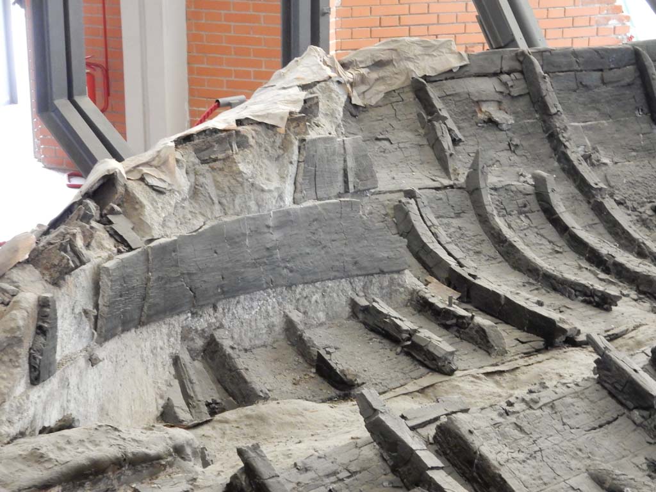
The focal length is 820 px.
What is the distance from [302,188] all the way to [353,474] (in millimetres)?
1853

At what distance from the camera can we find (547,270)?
4492mm

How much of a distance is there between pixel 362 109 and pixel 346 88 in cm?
20

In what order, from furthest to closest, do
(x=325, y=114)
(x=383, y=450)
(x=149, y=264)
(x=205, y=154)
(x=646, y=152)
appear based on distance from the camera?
(x=646, y=152) > (x=325, y=114) > (x=205, y=154) > (x=149, y=264) > (x=383, y=450)

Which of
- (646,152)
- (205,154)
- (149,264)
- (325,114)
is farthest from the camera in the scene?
(646,152)

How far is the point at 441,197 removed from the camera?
4.89 metres

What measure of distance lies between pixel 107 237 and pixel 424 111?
8.92 ft

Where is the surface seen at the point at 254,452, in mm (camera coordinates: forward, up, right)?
(2463, -620, -220)

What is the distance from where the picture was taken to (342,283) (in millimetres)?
4109

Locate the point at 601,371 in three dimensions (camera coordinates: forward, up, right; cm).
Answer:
(297, -46, 99)

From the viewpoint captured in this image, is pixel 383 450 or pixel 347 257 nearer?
pixel 383 450

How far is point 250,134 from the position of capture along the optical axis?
3.96 m

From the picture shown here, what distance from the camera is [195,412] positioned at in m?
3.31

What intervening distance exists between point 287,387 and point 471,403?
77 centimetres

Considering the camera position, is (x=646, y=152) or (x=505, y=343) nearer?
(x=505, y=343)

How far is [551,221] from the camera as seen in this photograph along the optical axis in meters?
5.08

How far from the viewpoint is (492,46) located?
6.52 meters

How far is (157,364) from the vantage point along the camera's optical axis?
3.42 m

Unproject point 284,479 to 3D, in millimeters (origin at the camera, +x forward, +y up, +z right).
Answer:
(2457, -699, -131)

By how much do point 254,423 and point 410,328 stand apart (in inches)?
38.6

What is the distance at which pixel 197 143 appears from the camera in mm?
3824

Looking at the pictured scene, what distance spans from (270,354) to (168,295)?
629 mm

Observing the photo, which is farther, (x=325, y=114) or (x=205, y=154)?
(x=325, y=114)
